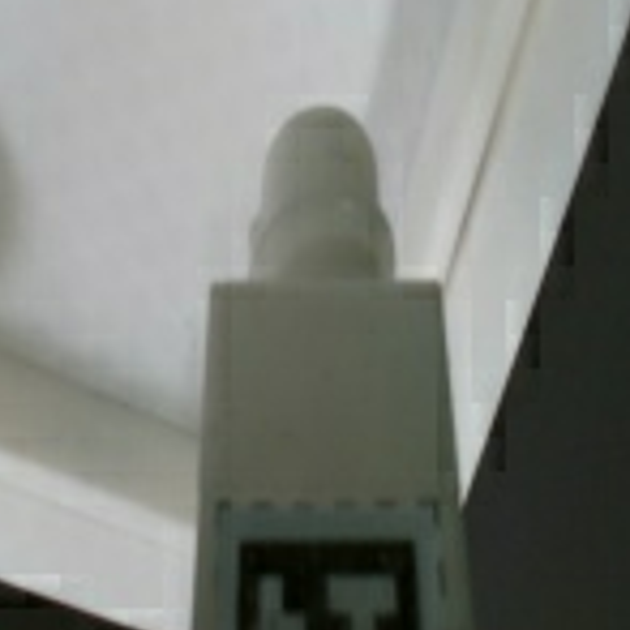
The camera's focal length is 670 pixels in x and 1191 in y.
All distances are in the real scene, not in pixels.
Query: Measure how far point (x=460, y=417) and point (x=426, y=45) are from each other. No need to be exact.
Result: About 0.06 metres
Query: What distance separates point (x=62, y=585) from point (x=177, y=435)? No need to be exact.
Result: About 0.04 metres
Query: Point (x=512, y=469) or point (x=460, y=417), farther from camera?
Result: Point (x=512, y=469)
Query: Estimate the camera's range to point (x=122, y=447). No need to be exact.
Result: About 0.20 metres
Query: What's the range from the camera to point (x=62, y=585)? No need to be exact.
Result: About 0.19 metres
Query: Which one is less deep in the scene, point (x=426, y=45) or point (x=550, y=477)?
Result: Point (x=426, y=45)
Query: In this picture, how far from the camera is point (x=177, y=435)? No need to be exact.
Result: About 0.21 metres
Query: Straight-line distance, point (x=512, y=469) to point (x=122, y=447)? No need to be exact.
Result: About 0.13 metres
